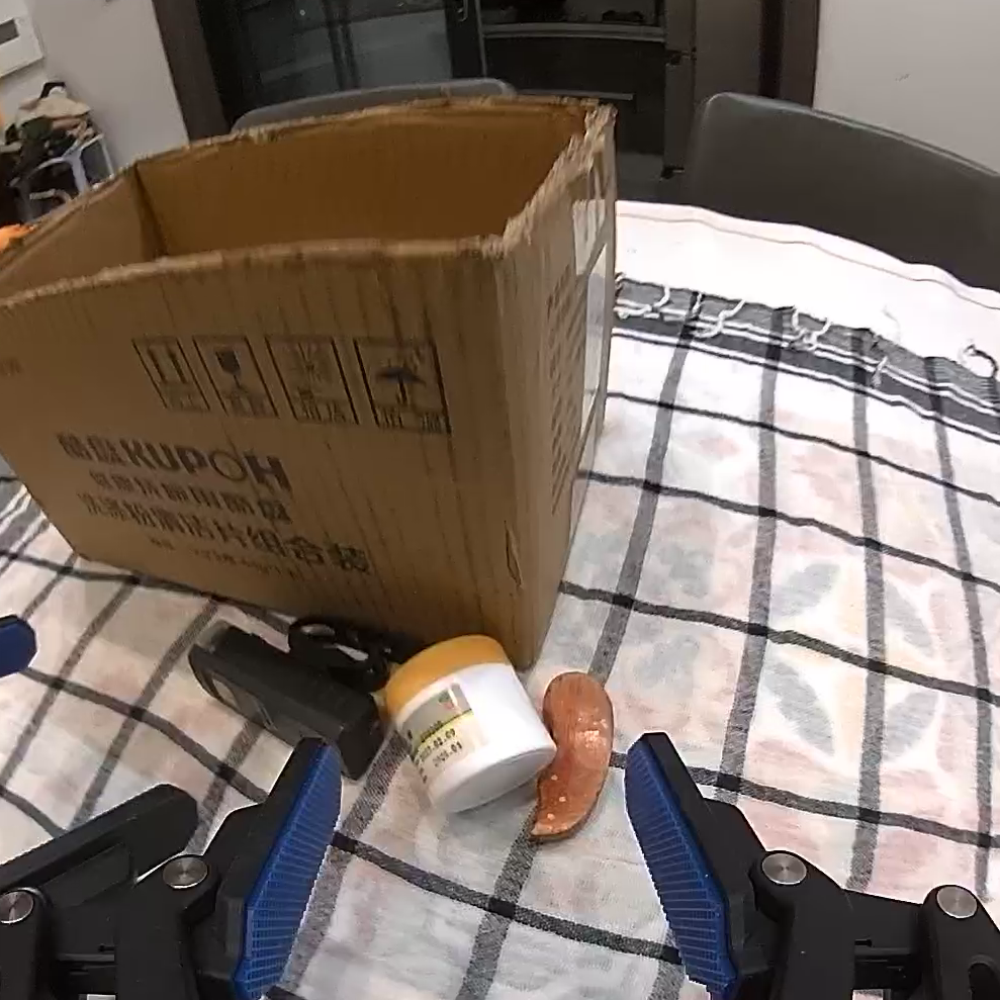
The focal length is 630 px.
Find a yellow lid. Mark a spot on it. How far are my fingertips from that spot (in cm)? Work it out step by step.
Where the fingertips would meet: at (485, 760), depth ≈ 12.9 cm
Yellow lid: at (461, 651), depth ≈ 17.6 cm
Forward = object depth - fingertip depth = 17.6 - 12.9 = 4.7 cm
Right of the fingertips ≈ -0.6 cm
Down from the fingertips ≈ -1.9 cm
Straight-line distance = √(forward² + right² + down²) = √(4.7² + (-0.6)² + (-1.9)²) = 5.1 cm
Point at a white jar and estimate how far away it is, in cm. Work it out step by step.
Pixel: (461, 711)
Opposite edges: (409, 749), (524, 691)
Span in the image = √((524 - 409)² + (749 - 691)²) = 129 px
Actual span ≈ 3.6 cm
Distance = focal length × actual span / span in the image = 630 × 3.6 / 129 = 17.6 cm
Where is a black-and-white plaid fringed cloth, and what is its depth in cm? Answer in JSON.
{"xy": [894, 592], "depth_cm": 21.6}
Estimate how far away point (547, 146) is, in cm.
18.5
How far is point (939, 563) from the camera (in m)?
0.221
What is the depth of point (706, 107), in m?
0.438
